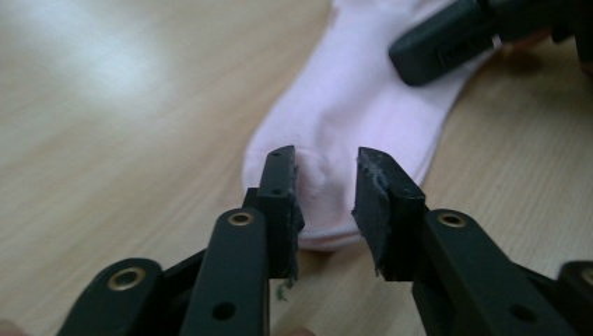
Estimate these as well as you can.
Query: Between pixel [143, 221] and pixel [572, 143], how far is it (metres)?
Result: ~0.203 m
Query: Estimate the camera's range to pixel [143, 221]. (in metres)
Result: I'd estimate 0.120 m.
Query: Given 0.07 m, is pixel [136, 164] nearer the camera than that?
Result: No
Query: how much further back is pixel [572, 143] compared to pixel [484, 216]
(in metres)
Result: About 0.024 m further away.
